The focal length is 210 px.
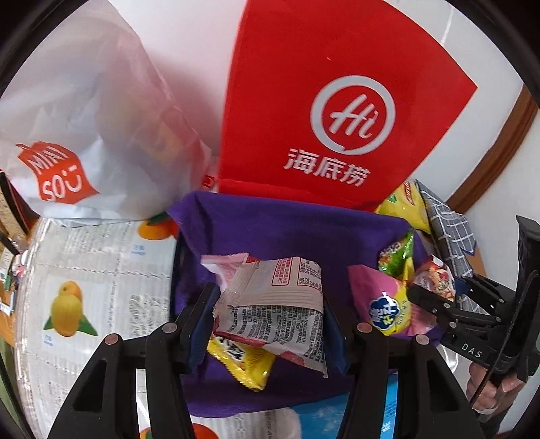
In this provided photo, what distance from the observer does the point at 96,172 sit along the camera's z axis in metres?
0.120

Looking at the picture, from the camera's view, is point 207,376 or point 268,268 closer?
point 268,268

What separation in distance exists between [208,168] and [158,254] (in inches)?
5.14

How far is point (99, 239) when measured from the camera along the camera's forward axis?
18.8 centimetres

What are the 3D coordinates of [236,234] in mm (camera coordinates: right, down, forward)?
(-34, 0, 233)

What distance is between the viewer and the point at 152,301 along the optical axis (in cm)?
17.4

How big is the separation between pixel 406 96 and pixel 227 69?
0.206m

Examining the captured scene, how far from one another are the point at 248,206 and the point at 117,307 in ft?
0.590

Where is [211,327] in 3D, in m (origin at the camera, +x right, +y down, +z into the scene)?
(-0.027, 0.045, 0.092)

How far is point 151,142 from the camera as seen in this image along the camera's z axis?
0.145 m

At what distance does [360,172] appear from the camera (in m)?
0.207

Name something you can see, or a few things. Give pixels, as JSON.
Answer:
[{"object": "white plastic bag", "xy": [84, 118]}]

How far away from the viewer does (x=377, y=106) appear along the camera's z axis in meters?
0.140

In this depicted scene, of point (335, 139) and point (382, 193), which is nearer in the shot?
point (335, 139)

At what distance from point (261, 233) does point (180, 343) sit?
0.181m

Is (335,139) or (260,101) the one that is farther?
(335,139)

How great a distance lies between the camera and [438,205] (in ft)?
1.268

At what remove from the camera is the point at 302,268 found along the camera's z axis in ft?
0.344
